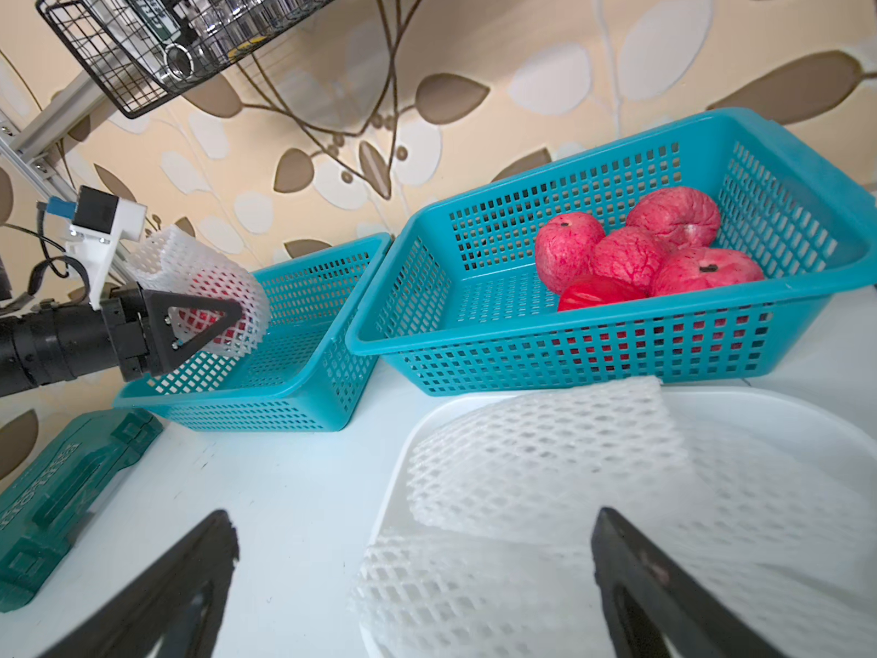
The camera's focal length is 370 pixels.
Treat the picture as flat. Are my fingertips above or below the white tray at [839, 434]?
below
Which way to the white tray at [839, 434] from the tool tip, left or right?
right
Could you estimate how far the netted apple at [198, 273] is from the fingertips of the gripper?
11.8 inches
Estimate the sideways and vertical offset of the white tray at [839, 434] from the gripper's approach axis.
7.8 inches right; 1.2 inches down
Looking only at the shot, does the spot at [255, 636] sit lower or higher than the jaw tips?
lower
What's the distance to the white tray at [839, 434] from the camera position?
6.6 inches
